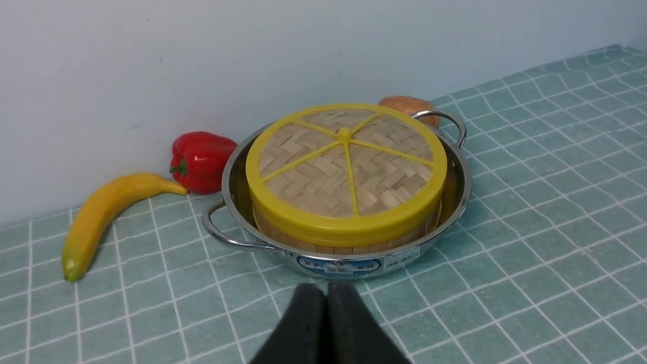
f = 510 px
What depth would a depth sensor at the camera report for the spot at pixel 18,45?
50.9 cm
From the camera's point of view, how much farther is the spot at pixel 193,120 than the spot at pixel 106,281?
9.8 cm
Report the depth value at the spot at pixel 207,264.
56.0 cm
Give me the range from the camera to the spot at pixel 479,219.
60.5 cm
